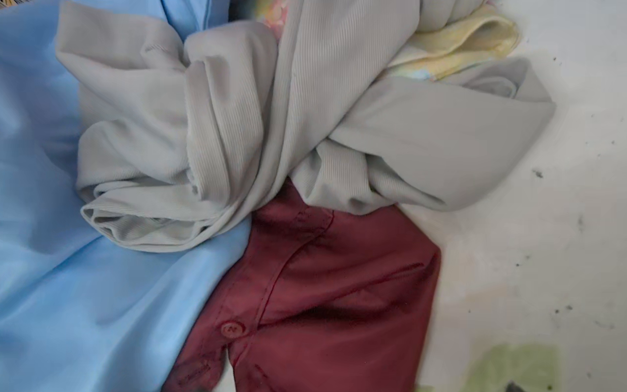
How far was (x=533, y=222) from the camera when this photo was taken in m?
0.147

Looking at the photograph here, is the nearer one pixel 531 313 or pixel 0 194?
pixel 531 313

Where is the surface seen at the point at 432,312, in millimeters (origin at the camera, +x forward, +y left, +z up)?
(160, -61, -56)

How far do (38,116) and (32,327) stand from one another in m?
0.118

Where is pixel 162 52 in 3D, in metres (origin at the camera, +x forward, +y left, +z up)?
(0.174, 0.071, 0.064)

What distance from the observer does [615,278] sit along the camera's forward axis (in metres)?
0.122

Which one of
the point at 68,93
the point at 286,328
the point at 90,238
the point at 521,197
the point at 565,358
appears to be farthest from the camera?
the point at 68,93

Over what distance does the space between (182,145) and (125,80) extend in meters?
0.041

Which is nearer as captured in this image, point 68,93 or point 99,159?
point 99,159

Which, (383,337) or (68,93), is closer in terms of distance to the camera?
(383,337)

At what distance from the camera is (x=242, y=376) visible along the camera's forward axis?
20.1cm

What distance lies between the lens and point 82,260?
207mm

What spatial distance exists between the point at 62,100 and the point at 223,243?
5.89 inches

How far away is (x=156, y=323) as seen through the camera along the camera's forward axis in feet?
0.608

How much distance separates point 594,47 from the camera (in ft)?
0.528

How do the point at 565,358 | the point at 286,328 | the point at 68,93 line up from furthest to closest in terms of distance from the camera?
the point at 68,93
the point at 286,328
the point at 565,358

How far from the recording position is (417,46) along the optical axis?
177mm

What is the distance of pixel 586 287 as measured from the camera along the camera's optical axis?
0.414 feet

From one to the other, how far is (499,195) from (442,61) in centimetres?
7.6

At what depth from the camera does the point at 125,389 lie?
175 millimetres

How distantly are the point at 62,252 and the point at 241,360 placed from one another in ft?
0.373

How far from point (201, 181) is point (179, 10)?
0.418ft

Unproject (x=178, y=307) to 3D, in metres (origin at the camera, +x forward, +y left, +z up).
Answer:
(0.189, 0.072, -0.058)
